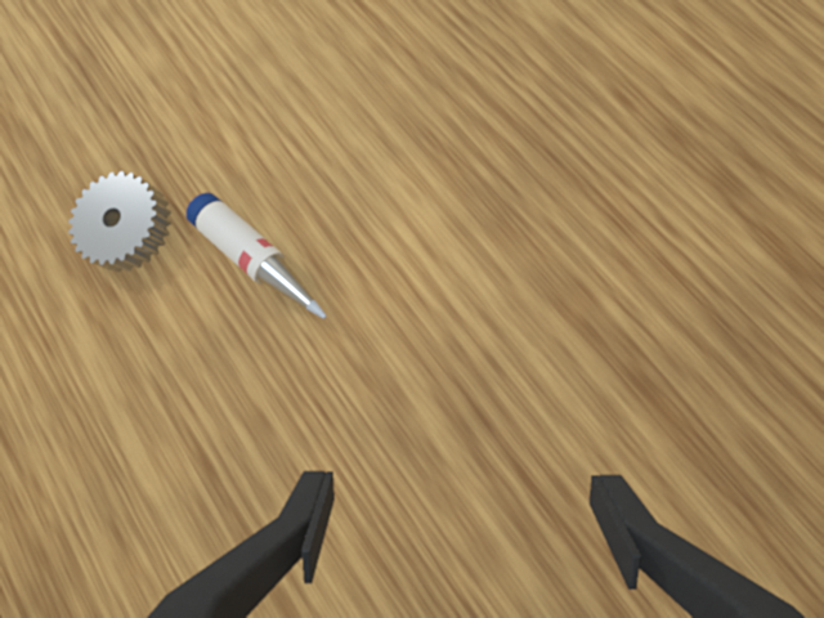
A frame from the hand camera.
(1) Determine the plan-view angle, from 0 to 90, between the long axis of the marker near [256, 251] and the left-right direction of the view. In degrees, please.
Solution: 41
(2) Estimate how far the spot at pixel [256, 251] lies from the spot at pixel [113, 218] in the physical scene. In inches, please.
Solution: 3.7
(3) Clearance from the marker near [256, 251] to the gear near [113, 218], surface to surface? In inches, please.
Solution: 0.7
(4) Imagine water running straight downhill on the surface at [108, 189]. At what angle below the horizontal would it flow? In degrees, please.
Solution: 0
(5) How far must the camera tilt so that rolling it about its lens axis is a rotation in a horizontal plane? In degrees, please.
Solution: 16
